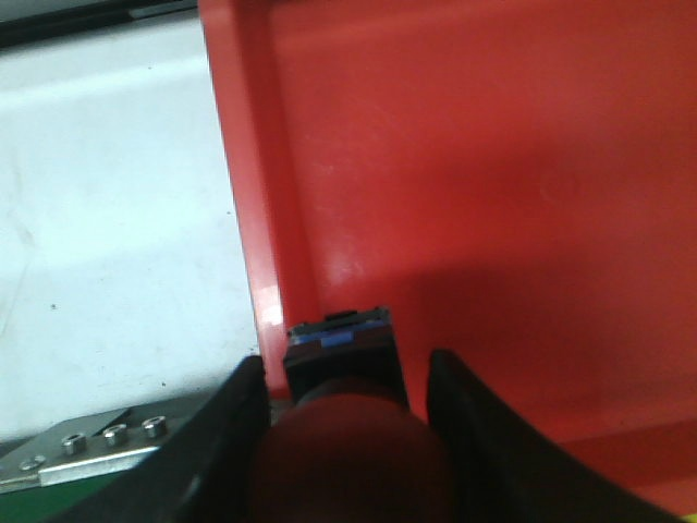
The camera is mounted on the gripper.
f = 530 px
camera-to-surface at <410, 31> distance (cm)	24.5
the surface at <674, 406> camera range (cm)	23.1
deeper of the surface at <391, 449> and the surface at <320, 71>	surface at <320, 71>
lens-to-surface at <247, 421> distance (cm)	8.9
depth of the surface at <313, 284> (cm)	24.0
